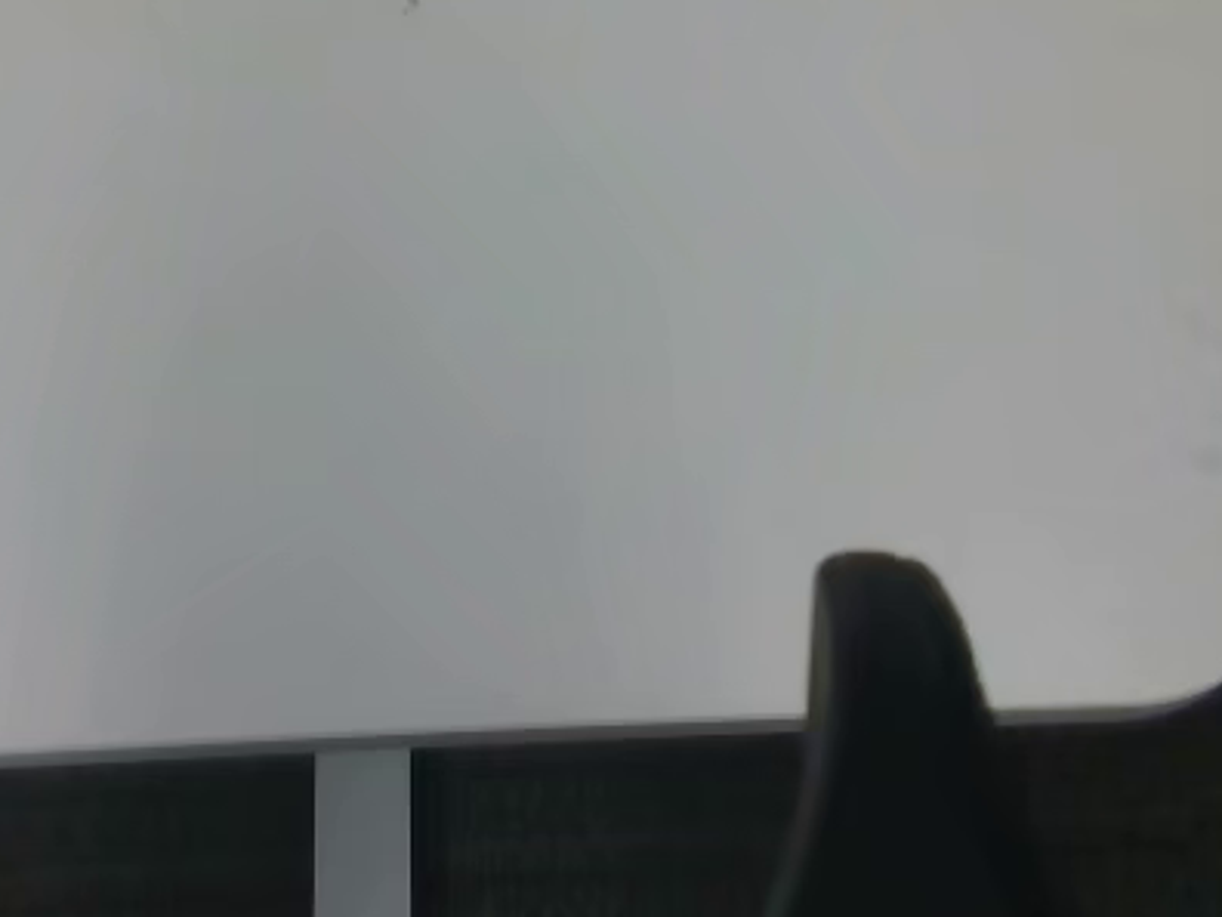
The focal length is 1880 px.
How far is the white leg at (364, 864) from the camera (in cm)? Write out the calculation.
Physical size ≈ 6.3 cm
Endpoints: (316, 864), (408, 864)
Apparent size = 408 - 316 = 92 px
Depth = focal length · physical size / apparent size = 1880 · 6.3 / 92 = 128.7 cm
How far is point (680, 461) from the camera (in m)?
0.498
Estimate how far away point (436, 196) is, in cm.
53.4
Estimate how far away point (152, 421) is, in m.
0.508
